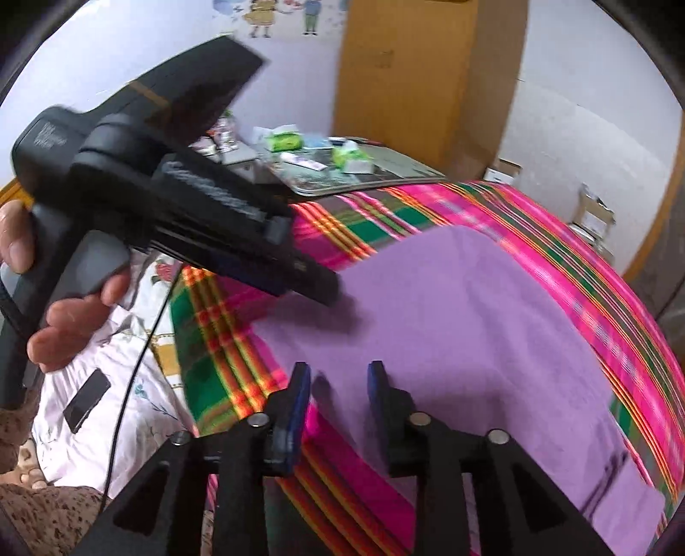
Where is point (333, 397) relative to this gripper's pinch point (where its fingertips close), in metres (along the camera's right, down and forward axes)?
(-0.004, 0.017, 0.009)

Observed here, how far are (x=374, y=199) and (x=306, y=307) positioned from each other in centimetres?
21.4

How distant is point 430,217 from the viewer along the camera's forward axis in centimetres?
32.0

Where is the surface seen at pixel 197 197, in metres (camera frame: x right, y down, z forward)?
(-0.040, -0.028, 0.062)

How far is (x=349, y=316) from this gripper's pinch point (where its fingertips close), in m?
0.052

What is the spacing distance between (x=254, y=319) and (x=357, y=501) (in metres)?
0.136

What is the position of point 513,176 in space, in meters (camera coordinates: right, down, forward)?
(0.900, -0.635, 1.035)

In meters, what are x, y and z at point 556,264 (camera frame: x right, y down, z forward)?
(0.330, -0.054, 0.296)

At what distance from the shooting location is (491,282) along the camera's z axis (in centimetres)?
19.4

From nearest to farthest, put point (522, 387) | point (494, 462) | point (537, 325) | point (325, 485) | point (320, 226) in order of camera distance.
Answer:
1. point (494, 462)
2. point (325, 485)
3. point (522, 387)
4. point (537, 325)
5. point (320, 226)

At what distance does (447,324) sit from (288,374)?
0.111 meters

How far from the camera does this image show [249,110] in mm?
1062

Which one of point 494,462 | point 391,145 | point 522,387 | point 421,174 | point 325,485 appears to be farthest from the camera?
point 391,145

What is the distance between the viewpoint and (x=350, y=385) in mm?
142

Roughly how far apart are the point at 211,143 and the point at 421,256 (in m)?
1.032

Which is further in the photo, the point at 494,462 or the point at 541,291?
the point at 541,291

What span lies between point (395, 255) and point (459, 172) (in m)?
1.115

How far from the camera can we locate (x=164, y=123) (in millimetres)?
71

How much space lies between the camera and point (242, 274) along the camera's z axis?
0.160m

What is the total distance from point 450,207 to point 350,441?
35.4 cm

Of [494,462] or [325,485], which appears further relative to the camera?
[325,485]

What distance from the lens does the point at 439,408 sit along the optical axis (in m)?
0.128

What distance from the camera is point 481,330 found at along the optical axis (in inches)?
6.64

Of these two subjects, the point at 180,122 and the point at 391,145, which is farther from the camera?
the point at 391,145

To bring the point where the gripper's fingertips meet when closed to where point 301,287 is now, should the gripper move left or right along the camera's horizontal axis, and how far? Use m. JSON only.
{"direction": "left", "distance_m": 0.020}

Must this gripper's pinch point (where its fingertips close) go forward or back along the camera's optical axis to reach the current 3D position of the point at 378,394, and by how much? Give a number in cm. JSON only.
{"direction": "back", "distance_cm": 3.5}

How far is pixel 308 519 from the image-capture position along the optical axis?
9.6 cm
